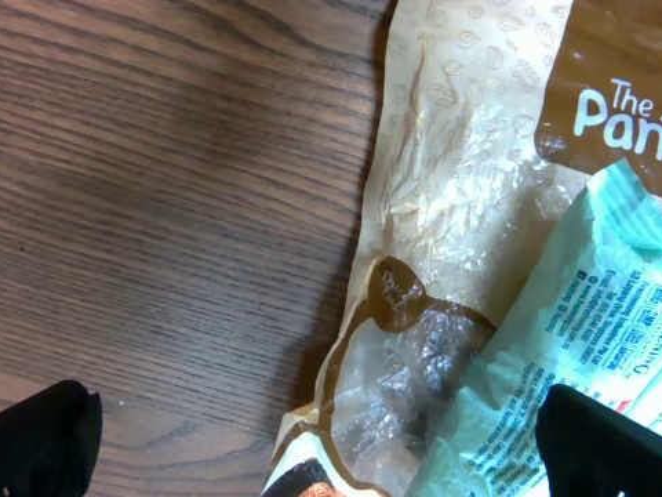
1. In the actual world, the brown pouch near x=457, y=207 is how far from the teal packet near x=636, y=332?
4.9 cm.
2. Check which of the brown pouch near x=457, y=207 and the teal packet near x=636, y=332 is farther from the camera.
The brown pouch.
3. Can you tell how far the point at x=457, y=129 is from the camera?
12.0 cm.
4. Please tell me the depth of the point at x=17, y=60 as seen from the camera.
13.5 cm.
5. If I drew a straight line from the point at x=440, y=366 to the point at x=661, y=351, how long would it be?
5.5 cm.
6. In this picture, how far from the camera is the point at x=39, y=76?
13.7 cm.
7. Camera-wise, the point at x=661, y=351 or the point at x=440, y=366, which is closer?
The point at x=661, y=351.
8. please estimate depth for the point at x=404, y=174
12.7 cm.
